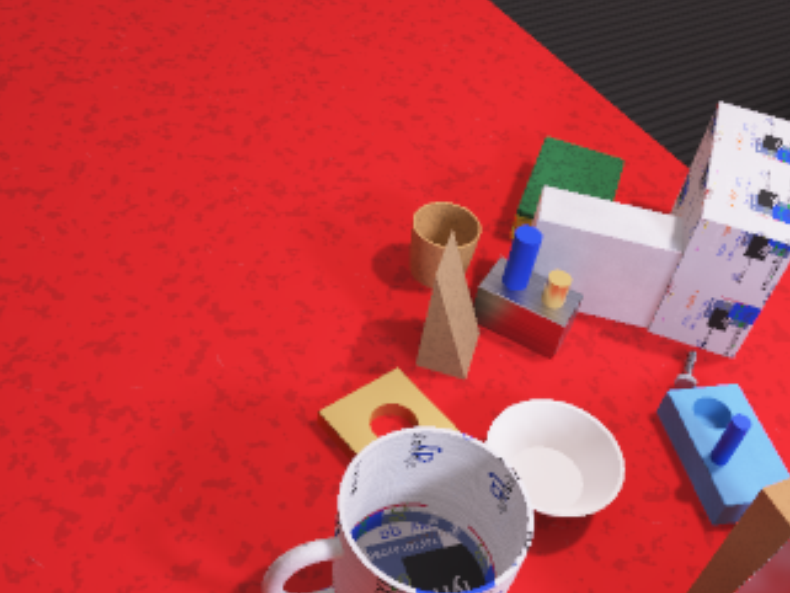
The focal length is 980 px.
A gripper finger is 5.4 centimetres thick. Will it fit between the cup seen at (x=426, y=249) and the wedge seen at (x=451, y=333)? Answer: No.
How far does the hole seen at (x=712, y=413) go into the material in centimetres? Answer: 1.6 centimetres.
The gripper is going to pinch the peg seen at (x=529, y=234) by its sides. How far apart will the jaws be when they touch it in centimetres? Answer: 1.8 centimetres.
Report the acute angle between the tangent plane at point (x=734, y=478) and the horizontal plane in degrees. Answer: 1 deg.
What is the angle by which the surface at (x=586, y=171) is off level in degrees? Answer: 0 deg.
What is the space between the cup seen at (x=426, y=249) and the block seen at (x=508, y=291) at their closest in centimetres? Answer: 1.8 centimetres.
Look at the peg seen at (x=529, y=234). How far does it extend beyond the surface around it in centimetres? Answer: 4.2 centimetres.
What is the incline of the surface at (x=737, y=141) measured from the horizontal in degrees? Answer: 0 deg.
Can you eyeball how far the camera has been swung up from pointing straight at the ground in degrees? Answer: 45 deg.
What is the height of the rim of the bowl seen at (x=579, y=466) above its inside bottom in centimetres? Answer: 2.3 centimetres.
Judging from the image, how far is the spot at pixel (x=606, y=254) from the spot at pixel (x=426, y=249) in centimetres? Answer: 12.0 centimetres.
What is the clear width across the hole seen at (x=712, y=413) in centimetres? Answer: 2.5 centimetres.
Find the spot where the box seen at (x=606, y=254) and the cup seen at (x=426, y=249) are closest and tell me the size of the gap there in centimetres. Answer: 3.4 centimetres.
